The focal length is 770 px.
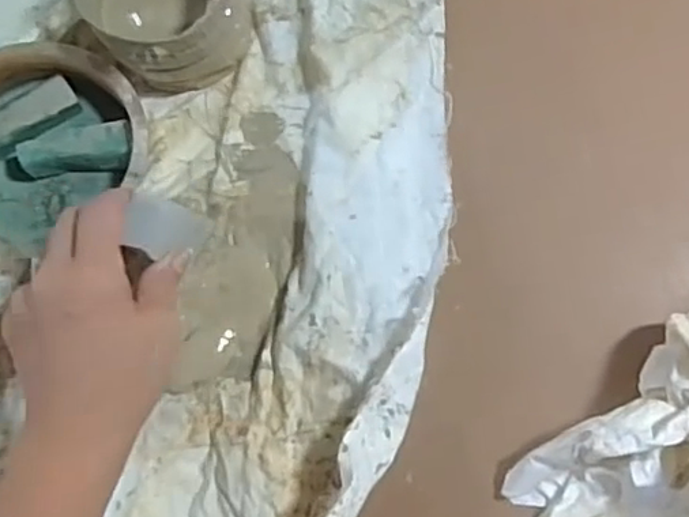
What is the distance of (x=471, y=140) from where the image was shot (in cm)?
45.5

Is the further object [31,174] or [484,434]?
[31,174]

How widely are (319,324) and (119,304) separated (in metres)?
0.109

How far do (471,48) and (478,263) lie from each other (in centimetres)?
13.8

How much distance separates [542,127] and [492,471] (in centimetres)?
20.5

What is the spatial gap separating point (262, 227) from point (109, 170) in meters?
0.101

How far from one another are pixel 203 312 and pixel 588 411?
0.226m

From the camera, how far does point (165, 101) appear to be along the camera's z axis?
0.491 metres

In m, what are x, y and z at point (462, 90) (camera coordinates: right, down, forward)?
(0.073, -0.105, 0.459)

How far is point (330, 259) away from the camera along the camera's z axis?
446 millimetres

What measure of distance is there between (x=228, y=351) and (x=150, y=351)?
0.069 meters

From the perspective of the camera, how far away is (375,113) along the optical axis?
46.1cm

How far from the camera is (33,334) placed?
1.267 feet

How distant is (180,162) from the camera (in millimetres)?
480

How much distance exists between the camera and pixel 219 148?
475 mm

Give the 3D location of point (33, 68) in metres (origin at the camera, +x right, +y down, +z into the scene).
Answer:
(-0.191, -0.119, 0.474)

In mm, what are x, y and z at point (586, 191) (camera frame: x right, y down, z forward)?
(149, -43, 458)

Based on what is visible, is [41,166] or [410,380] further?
[41,166]

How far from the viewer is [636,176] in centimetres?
46.1

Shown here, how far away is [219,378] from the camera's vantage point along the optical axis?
18.01 inches

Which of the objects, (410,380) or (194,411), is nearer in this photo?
(410,380)
